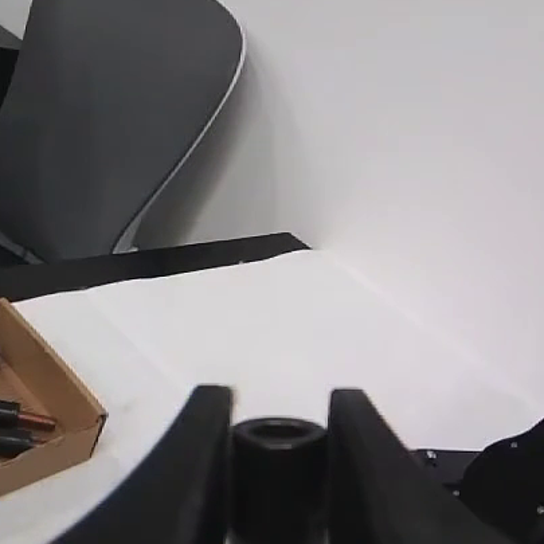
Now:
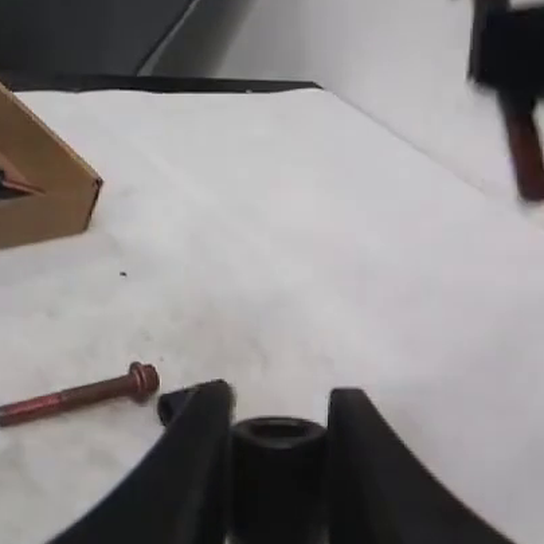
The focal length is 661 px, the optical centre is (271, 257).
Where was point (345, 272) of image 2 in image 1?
hidden
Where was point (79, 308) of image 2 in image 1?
out of view
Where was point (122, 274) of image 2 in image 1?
hidden
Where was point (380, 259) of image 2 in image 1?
hidden
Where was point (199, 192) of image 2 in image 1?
hidden
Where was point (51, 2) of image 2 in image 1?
[58, 163]
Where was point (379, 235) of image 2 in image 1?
hidden
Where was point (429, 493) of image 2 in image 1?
on the gripper
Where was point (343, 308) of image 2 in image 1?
hidden
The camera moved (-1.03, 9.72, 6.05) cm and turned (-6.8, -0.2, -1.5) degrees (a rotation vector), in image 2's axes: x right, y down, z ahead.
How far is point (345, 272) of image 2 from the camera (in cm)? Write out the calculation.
In image 1: hidden, so can't triangulate
Estimated depth ≈ 49.5 cm
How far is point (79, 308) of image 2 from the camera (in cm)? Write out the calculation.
In image 1: out of view, so can't triangulate
Estimated depth ≈ 36.8 cm
